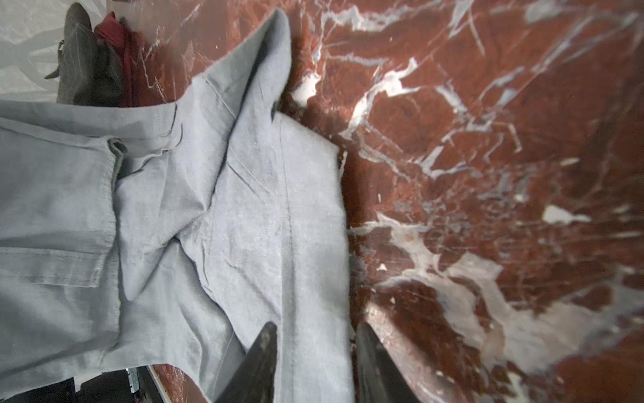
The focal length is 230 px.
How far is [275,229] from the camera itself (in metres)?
0.129

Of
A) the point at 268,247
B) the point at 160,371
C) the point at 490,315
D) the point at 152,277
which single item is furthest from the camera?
the point at 160,371

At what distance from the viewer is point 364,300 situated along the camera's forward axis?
0.111 m

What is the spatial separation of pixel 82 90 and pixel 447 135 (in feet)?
1.342

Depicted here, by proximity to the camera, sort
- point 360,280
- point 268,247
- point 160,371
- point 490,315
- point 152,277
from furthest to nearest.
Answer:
point 160,371, point 152,277, point 268,247, point 360,280, point 490,315

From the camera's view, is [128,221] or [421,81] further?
[128,221]

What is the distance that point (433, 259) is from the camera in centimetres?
9.1

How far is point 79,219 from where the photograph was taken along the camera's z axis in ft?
0.717

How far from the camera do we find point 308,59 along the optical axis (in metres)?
0.128

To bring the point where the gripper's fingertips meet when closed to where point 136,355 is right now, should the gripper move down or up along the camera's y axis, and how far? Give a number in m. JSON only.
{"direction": "down", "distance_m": 0.102}

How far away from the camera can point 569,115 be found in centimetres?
6.7

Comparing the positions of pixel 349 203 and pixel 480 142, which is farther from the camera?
pixel 349 203

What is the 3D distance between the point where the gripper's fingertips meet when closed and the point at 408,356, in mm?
44

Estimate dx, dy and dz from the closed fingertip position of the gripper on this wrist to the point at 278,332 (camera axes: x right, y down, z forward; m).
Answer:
(-0.017, 0.012, 0.024)

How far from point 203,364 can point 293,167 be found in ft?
0.550

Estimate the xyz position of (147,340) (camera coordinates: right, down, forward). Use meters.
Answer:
(-0.177, 0.136, 0.240)

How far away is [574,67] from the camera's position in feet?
0.217

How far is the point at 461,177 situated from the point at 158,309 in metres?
0.289

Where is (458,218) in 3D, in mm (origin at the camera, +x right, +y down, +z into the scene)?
(55, 5, 86)

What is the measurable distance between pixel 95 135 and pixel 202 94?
0.179 metres

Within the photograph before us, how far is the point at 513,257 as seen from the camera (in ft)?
0.249

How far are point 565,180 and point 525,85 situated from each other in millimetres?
30

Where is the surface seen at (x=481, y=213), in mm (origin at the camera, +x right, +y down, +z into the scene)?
(60, 3, 81)

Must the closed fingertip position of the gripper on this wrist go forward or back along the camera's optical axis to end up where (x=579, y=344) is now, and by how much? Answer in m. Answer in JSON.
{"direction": "back", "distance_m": 0.027}

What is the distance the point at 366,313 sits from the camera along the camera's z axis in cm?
11.1

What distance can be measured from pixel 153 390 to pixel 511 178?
18.16 inches

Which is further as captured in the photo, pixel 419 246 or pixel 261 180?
pixel 261 180
